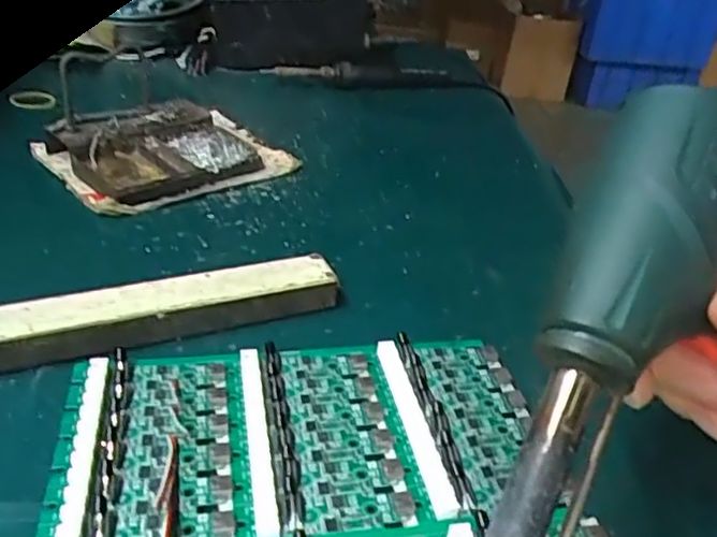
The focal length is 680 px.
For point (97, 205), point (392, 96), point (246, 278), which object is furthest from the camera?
point (392, 96)

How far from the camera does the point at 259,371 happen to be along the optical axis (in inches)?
11.84

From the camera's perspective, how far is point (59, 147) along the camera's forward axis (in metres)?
0.47

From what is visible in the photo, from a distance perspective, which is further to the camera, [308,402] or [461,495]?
[308,402]

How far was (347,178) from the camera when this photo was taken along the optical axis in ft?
1.65

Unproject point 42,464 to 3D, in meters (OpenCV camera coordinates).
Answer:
(-0.117, 0.073, 0.254)

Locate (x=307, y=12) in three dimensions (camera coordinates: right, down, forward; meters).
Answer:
(-0.050, -0.253, 0.676)

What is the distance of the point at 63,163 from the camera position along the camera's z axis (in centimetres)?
46.3

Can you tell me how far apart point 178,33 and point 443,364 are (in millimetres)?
520

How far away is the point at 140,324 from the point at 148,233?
0.356ft

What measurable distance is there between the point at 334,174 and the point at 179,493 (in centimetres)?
30.7

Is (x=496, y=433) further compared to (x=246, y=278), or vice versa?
(x=246, y=278)

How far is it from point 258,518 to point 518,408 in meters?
0.12

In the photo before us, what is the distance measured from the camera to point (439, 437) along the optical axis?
27.6 centimetres

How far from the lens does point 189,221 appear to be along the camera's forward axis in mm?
422

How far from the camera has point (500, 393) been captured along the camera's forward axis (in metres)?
0.30

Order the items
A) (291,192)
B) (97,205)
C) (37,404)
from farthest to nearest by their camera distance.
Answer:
1. (291,192)
2. (97,205)
3. (37,404)

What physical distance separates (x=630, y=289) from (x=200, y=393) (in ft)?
0.61

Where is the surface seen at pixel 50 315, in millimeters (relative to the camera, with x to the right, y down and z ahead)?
(-135, 21, 301)

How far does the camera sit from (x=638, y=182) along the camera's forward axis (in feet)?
0.61

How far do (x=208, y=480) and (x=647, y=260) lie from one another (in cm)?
16.9

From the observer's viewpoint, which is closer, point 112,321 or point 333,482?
point 333,482

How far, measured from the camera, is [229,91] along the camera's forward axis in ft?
2.21
